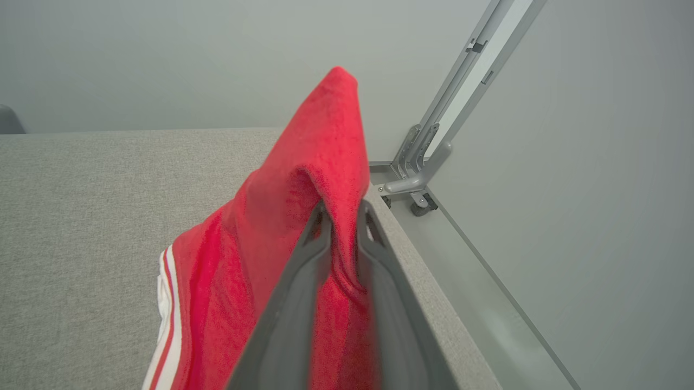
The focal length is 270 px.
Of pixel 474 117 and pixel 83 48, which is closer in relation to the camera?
pixel 83 48

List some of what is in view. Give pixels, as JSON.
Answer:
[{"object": "garment", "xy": [260, 260]}]

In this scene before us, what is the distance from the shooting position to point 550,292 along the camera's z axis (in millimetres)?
564

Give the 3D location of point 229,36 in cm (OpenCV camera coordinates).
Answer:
(-21.6, -29.2, 49.0)

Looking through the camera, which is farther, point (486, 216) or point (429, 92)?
point (429, 92)

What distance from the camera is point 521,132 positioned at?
1.900 ft

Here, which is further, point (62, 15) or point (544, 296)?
point (544, 296)

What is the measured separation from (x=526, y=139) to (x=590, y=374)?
0.503 meters

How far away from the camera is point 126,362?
0.164m

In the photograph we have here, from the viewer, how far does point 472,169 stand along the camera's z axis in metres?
0.696

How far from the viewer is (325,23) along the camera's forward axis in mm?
529

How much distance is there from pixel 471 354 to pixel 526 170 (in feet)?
1.559

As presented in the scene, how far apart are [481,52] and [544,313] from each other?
653mm

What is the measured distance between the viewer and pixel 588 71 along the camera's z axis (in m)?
0.463

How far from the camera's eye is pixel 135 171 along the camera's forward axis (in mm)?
270

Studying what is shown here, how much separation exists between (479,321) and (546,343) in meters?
0.144

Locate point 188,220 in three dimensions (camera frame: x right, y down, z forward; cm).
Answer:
(-14.7, 2.7, 24.6)

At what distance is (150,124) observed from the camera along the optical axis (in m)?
0.556
